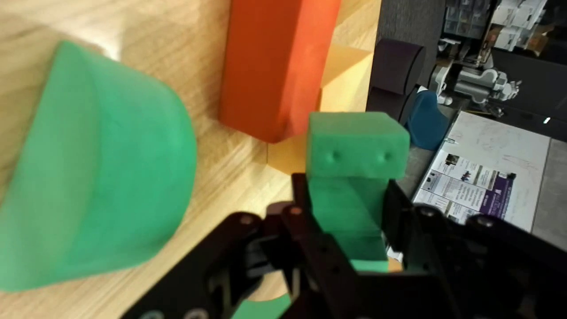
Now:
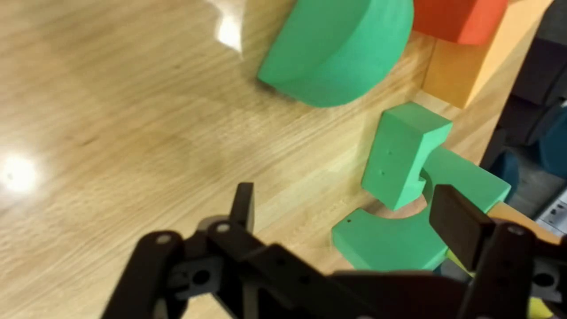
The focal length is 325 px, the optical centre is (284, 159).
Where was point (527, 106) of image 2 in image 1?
[392, 95]
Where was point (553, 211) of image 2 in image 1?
[428, 179]
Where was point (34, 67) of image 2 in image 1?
out of view
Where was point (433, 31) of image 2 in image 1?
[249, 128]
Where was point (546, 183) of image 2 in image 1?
[419, 157]
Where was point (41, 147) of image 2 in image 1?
out of view
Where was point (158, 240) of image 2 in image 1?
on the gripper
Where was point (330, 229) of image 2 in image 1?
out of view
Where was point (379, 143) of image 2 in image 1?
hidden
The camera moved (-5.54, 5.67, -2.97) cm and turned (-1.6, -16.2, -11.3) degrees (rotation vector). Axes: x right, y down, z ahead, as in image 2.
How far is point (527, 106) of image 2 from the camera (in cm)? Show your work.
Match in image 1: (392, 95)
Lens distortion: small
Corrected for the turn = (392, 95) rotated by (1.6, 16.2, 11.3) degrees = (523, 111)
Disparity in y = 111 − 106 = 5 px, too small to triangulate
Estimated depth ≈ 296.5 cm
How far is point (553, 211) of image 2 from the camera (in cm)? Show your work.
Match in image 1: (428, 179)
Lens distortion: small
Corrected for the turn = (428, 179) rotated by (1.6, 16.2, 11.3) degrees = (549, 216)
Disparity in y = 216 − 211 = 5 px, too small to triangulate
Estimated depth ≈ 338.1 cm
